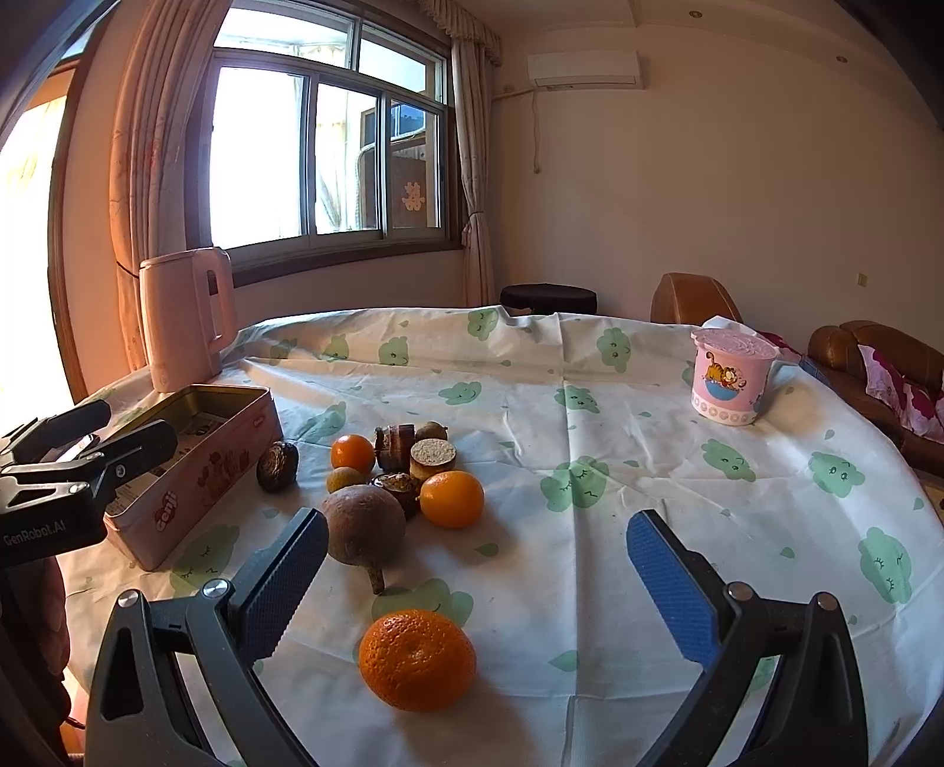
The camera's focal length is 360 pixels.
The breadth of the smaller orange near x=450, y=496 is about 0.039 meters.
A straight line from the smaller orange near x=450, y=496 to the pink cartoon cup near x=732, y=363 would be 0.299 meters long.
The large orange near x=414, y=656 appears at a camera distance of 0.110 meters.
